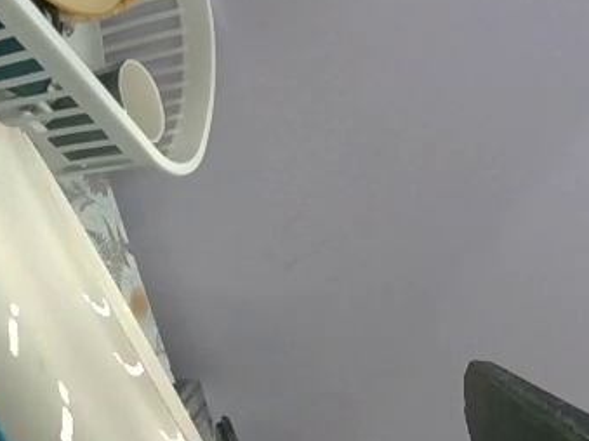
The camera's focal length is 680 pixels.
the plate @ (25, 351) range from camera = 10 cm
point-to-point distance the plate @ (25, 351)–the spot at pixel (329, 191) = 70 cm
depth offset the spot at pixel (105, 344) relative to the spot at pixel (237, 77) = -67 cm
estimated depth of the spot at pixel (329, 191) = 80 cm
